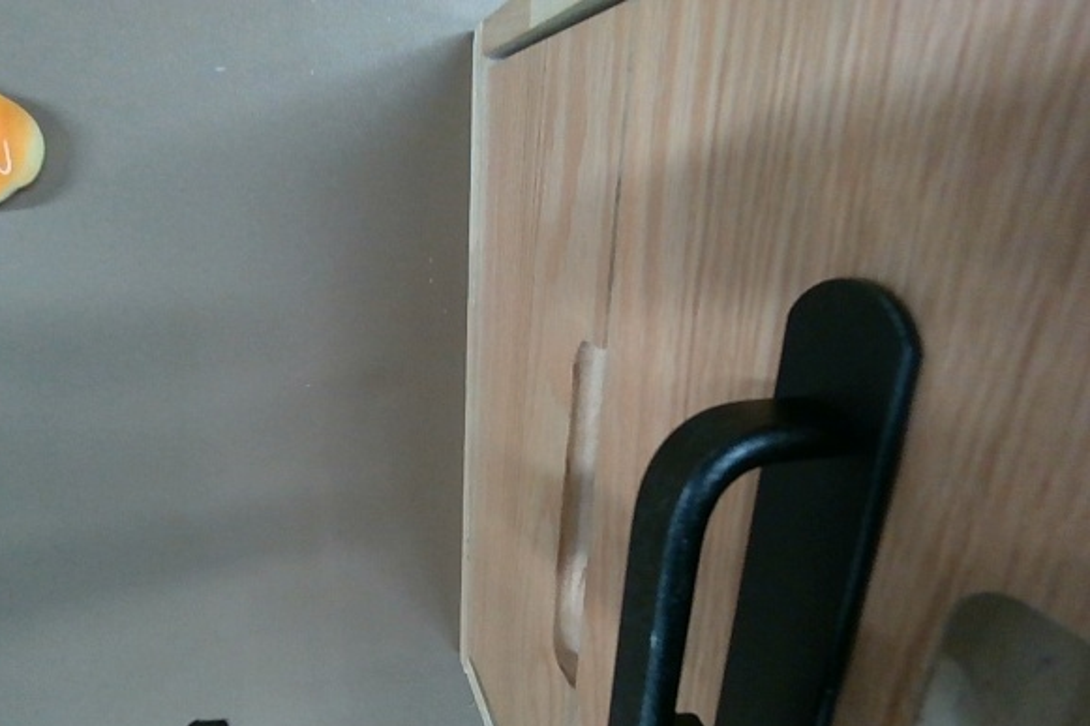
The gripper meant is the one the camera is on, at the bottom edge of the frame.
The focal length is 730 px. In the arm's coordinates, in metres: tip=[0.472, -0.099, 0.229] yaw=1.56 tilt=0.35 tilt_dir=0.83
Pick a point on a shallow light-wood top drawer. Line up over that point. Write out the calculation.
Shallow light-wood top drawer: pixel (715, 246)
Spot straight below the gripper: (349, 396)
Offset right in the image ≈ 0.065 m
Offset up in the image ≈ 0.094 m
Image right, in the arm's axes = (cos(yaw), sin(yaw)) = (cos(1.56), sin(1.56)) = (0.011, 1.000)
Image up, in the arm's axes = (-sin(yaw), cos(yaw)) = (-1.000, 0.011)
Move = offset right · image right + offset up · image up = 0.065 · (0.011, 1.000) + 0.094 · (-1.000, 0.011) = (-0.093, 0.066) m
New position = tip + move = (0.472, -0.099) + (-0.093, 0.066) = (0.379, -0.033) m
Distance to move = √((-0.093)² + 0.066²) = 0.114 m
Lined up already (within 0.02 m)? 0.114 ≥ 0.02, so no
